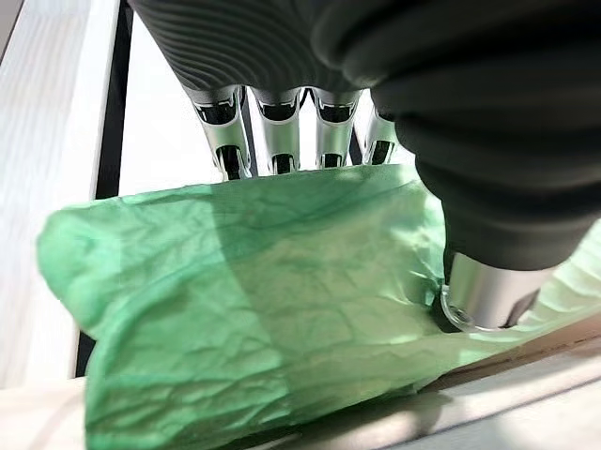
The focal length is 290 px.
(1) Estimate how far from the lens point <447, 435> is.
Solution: 108mm
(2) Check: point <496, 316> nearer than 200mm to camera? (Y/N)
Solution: Y
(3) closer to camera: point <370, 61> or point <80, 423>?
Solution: Point <370, 61>
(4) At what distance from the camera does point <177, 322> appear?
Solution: 100mm
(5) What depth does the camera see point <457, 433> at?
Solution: 109mm
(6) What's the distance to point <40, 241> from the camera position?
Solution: 116mm
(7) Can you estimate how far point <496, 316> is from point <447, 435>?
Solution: 51mm
